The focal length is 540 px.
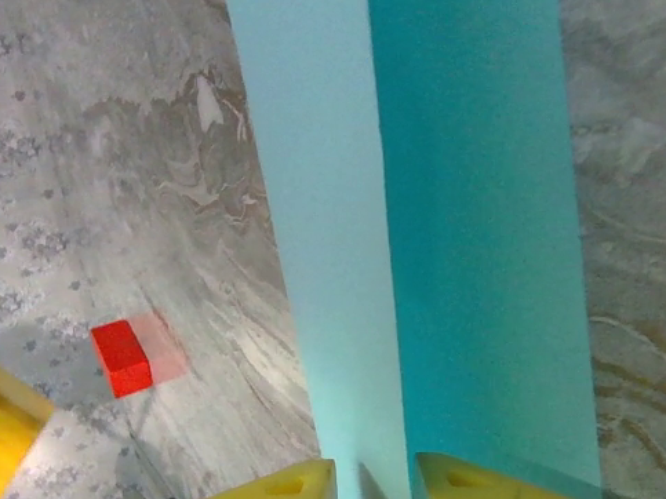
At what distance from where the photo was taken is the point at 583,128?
7.1cm

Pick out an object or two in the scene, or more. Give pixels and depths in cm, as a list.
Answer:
- small red block (120, 357): 43.3 cm

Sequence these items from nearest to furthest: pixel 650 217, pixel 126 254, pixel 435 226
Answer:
pixel 650 217 → pixel 435 226 → pixel 126 254

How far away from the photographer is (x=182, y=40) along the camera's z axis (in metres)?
0.19

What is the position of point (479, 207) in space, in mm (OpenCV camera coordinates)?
(23, -7, 83)

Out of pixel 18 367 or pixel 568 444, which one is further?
pixel 18 367

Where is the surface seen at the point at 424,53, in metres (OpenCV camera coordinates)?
(0.014, -0.030, 0.083)

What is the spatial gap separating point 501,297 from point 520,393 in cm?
1.7

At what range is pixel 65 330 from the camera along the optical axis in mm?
682

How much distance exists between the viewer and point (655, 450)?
72 millimetres

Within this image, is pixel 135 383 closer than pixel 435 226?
No

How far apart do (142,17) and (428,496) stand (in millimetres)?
216

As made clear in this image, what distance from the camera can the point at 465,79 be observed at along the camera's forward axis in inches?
3.15

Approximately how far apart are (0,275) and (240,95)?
607 mm

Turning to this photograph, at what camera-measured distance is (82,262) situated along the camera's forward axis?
660 millimetres

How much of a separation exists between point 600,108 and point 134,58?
227mm

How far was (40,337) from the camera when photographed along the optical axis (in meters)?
0.67

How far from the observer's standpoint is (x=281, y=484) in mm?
80
